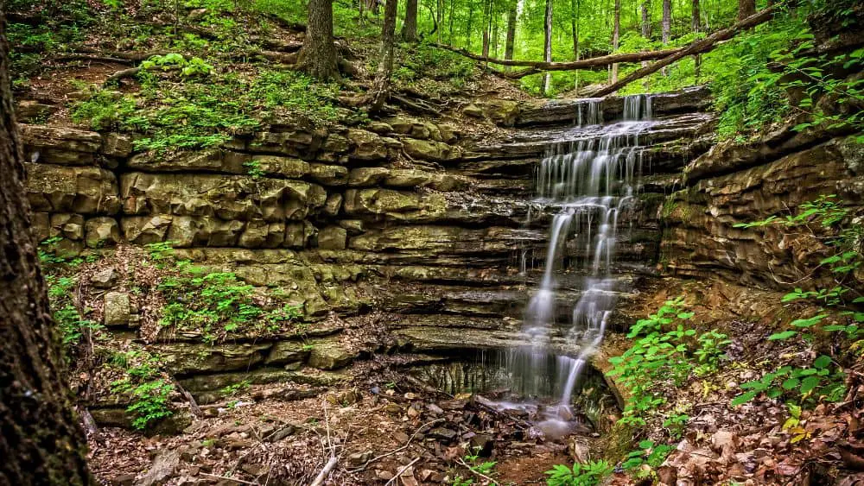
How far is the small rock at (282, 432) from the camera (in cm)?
554.5
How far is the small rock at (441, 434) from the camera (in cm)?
617.2
